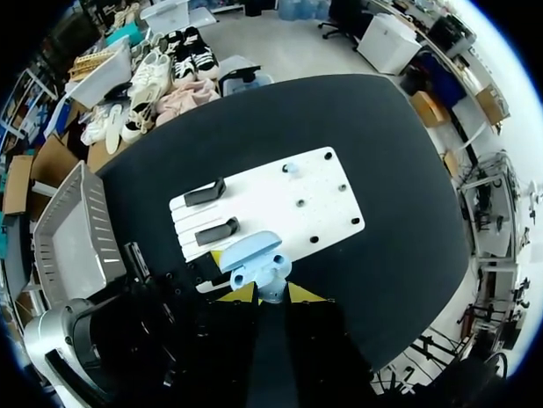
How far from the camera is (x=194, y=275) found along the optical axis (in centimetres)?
12.9

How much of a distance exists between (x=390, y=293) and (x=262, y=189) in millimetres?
321

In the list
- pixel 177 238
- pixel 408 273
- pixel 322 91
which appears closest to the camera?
pixel 177 238

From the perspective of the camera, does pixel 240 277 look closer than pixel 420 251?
Yes

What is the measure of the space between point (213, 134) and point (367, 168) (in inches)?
11.75

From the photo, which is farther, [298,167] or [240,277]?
[298,167]

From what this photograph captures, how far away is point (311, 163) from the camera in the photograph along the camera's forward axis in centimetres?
30.6

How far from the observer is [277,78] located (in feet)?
4.260

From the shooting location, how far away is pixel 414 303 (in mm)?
281

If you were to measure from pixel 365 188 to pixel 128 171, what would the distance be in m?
0.463

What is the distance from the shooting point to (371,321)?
270 mm

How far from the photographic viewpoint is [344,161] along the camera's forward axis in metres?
0.320

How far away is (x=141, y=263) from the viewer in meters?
0.120

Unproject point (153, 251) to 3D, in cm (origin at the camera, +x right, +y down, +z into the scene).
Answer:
(-20.4, 7.8, 26.5)

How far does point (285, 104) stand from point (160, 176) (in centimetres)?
27.6

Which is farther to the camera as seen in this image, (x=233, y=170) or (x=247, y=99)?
(x=247, y=99)

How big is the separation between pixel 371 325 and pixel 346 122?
0.418 meters

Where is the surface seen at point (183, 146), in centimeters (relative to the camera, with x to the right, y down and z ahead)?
(-16.3, -10.8, 30.4)

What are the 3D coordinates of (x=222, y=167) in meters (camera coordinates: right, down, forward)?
(-0.082, -0.062, 0.301)

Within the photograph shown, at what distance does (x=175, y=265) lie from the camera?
26.4 cm

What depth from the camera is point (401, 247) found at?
0.987 ft

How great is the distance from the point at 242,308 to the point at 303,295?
34 millimetres

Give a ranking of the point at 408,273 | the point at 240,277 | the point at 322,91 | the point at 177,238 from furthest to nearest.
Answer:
the point at 322,91 > the point at 408,273 > the point at 177,238 > the point at 240,277
